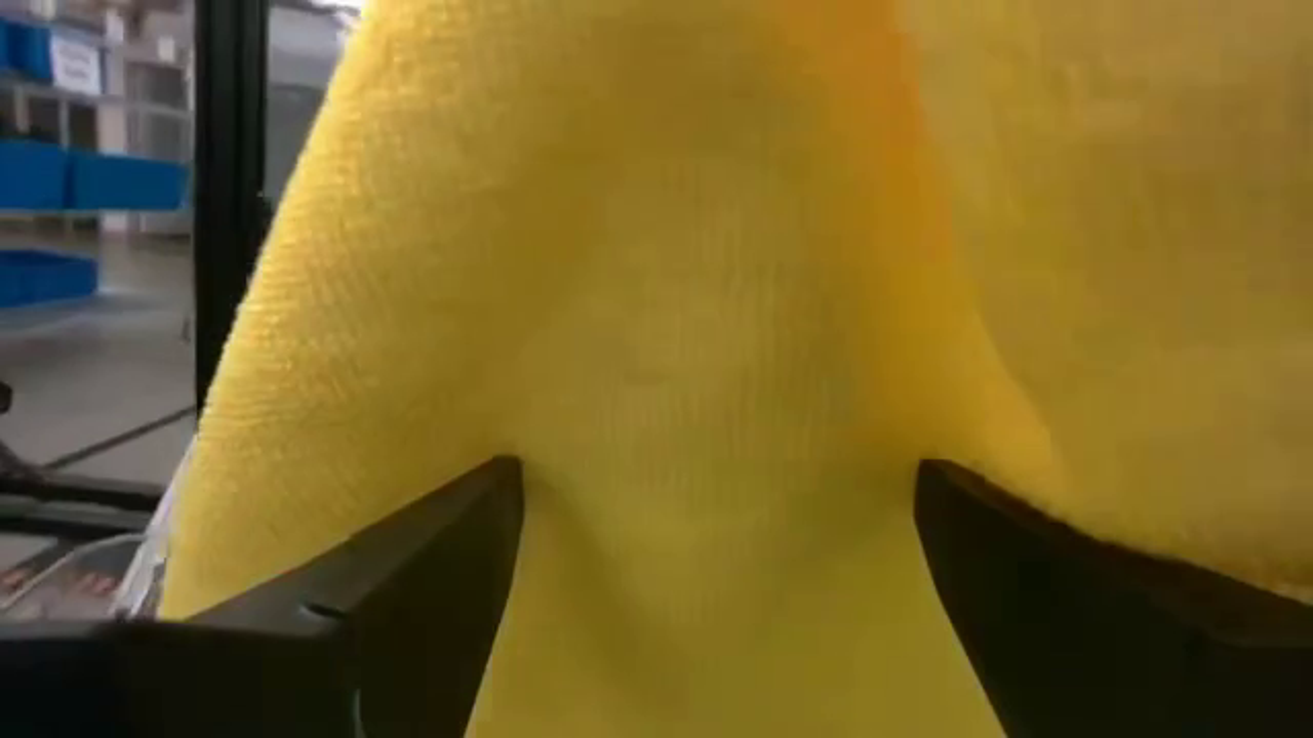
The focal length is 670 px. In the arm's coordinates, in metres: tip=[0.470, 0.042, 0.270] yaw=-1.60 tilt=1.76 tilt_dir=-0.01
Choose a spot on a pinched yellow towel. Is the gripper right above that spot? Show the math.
Pinched yellow towel: at (727, 253)
Spot straight below the gripper: (725, 486)
Offset right in the image ≈ -0.005 m
Offset up in the image ≈ 0.001 m
Image right, in the arm's axes = (cos(yaw), sin(yaw)) = (cos(-1.60), sin(-1.60)) = (-0.029, -1.000)
Image up, in the arm's axes = (-sin(yaw), cos(yaw)) = (1.000, -0.029)
Move = offset right * image right + offset up * image up = -0.005 * (-0.029, -1.000) + 0.001 * (1.000, -0.029) = (0.001, 0.005) m
New position = tip + move = (0.470, 0.042) + (0.001, 0.005) = (0.471, 0.047) m
Length of the move = sqrt(0.001^2 + 0.005^2) = 0.005 m
Lined up (within 0.02 m)? 0.005 < 0.02, so yes
